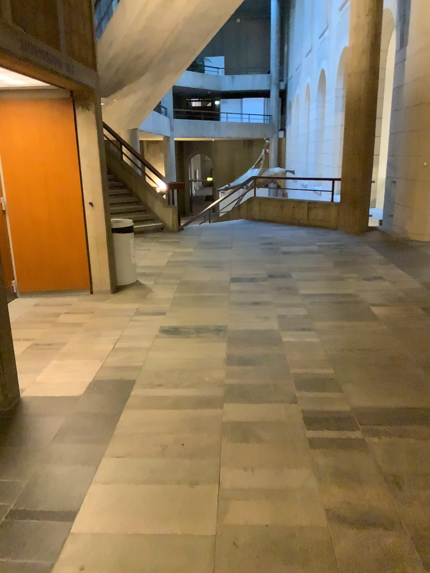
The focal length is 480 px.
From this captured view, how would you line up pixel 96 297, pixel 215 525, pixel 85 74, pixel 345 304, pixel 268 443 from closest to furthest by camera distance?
pixel 215 525
pixel 268 443
pixel 85 74
pixel 345 304
pixel 96 297

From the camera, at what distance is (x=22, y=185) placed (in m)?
4.86

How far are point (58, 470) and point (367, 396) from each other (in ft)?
6.00

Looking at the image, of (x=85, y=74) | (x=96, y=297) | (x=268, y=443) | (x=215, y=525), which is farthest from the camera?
(x=96, y=297)

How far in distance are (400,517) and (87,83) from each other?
13.2ft

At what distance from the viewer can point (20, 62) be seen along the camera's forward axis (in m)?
3.36

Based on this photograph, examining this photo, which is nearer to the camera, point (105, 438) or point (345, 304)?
point (105, 438)

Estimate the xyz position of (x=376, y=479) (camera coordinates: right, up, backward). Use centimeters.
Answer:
(74, -91, -218)

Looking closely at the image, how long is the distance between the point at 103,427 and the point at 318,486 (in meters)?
1.20

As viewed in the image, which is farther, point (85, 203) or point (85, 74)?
point (85, 203)

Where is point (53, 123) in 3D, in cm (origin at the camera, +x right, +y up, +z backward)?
(-160, 157, -476)

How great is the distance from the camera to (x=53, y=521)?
198cm

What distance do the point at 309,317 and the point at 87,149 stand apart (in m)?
2.77

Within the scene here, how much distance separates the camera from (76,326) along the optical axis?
4.16 meters

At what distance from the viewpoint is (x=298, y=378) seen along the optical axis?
318 cm

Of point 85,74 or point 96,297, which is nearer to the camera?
point 85,74

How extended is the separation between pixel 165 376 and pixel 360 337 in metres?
1.64

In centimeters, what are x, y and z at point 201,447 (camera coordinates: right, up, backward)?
(-6, -86, -245)

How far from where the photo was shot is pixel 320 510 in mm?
2004

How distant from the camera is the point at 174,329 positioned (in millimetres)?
4094

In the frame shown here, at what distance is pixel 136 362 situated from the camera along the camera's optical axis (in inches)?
137

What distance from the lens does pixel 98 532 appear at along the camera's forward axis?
1.92m

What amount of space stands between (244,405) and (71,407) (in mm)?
1036
